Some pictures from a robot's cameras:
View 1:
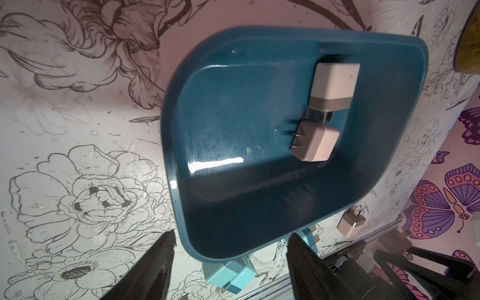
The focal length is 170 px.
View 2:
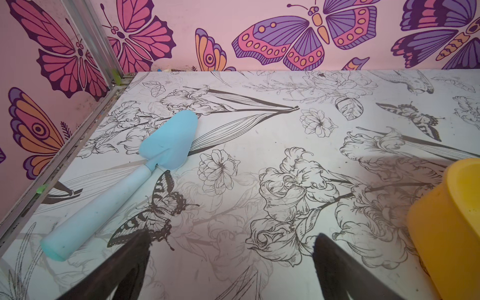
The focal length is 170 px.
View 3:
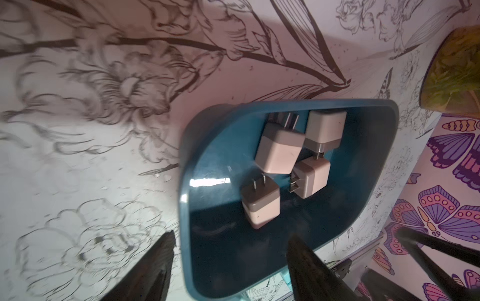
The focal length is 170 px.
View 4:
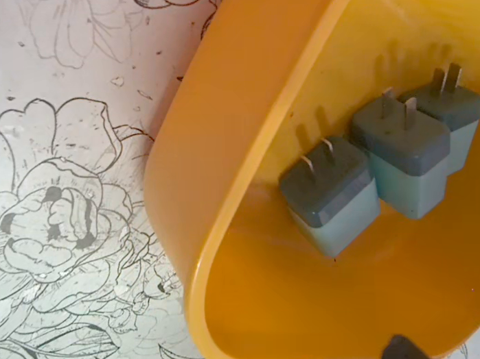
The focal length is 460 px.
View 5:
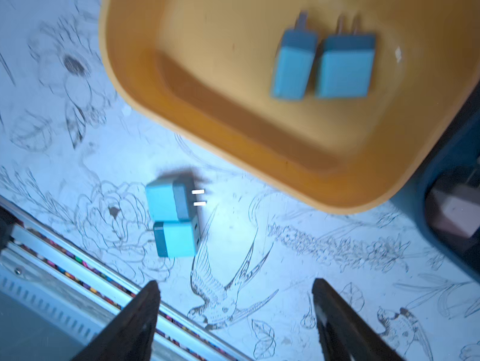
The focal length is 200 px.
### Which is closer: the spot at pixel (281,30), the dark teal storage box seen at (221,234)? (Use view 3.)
the spot at pixel (281,30)

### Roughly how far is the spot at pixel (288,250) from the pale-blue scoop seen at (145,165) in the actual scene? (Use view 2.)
180 millimetres

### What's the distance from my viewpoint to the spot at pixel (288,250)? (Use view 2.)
159 millimetres

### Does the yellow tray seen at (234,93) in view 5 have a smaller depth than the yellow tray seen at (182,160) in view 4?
nope

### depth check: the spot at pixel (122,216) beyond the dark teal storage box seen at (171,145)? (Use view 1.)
yep

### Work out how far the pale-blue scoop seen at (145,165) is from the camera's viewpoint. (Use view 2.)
205 millimetres

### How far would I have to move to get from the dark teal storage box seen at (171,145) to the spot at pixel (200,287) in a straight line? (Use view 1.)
268 millimetres

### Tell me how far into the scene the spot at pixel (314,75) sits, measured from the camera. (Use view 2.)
363 millimetres

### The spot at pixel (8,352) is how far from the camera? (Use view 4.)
200 millimetres

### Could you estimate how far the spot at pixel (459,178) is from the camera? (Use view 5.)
210 millimetres

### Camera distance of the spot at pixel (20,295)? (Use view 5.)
282 millimetres

